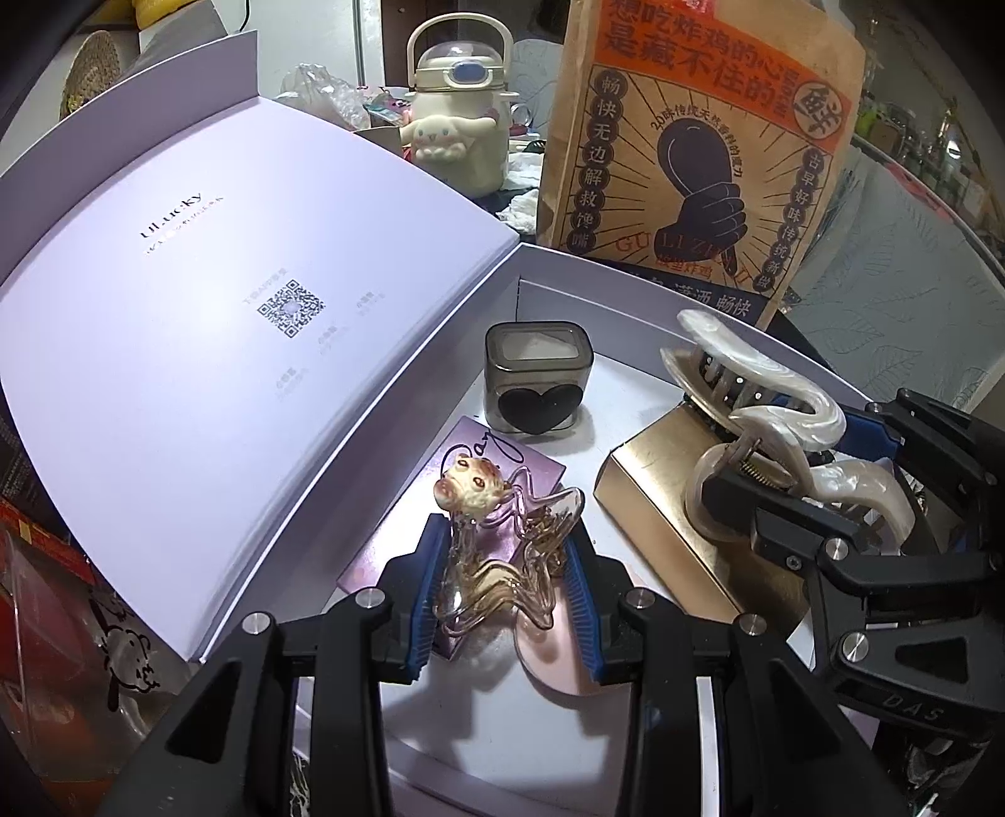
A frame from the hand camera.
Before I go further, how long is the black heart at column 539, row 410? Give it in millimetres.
approx. 32 mm
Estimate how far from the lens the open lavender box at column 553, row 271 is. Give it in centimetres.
approx. 18 cm
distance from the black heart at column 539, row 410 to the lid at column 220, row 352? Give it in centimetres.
approx. 13 cm
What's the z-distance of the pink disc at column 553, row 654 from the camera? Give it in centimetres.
approx. 11 cm
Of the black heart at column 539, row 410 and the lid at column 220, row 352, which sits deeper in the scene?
the black heart
